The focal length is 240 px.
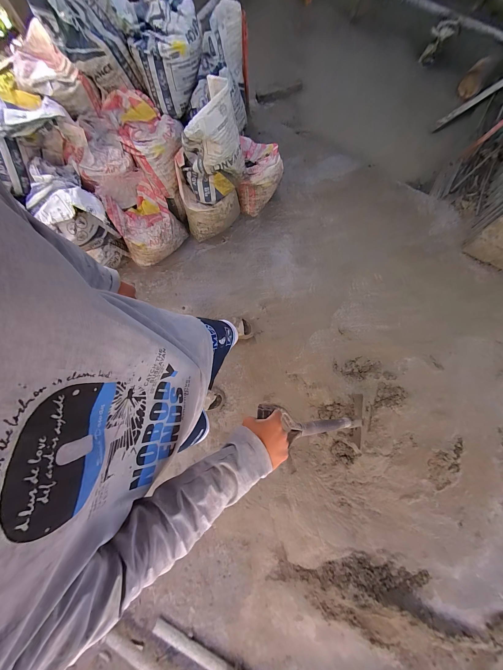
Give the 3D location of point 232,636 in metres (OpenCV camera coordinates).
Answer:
(-0.091, 1.459, 1.155)

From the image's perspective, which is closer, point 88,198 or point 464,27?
point 88,198

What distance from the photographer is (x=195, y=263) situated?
148.4 centimetres

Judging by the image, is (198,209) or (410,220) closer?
(198,209)

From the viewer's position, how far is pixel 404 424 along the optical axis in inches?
48.38

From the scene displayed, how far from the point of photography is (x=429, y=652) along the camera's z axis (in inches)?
45.95

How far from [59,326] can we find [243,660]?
5.974 feet

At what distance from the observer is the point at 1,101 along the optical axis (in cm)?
94.7

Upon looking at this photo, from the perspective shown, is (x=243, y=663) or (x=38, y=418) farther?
(x=243, y=663)

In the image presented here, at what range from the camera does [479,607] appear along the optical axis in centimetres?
111.0

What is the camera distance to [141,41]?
3.332 ft

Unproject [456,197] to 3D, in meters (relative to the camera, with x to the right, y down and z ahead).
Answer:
(1.321, -0.888, 1.540)

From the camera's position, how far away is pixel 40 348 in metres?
0.17

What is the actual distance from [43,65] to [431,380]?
7.736ft

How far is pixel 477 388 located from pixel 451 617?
105.8 cm

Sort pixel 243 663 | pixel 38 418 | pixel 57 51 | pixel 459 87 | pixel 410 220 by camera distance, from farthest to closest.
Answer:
pixel 459 87, pixel 410 220, pixel 243 663, pixel 57 51, pixel 38 418

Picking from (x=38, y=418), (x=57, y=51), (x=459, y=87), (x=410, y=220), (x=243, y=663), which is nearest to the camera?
(x=38, y=418)

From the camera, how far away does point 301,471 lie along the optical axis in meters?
1.28

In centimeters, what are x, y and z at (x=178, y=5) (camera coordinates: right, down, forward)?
(-29.4, -132.7, 96.4)

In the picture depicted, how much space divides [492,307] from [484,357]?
1.070 ft

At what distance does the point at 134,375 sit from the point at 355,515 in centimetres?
142.4

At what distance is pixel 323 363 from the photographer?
4.495 feet

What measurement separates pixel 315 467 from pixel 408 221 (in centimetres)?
160.6
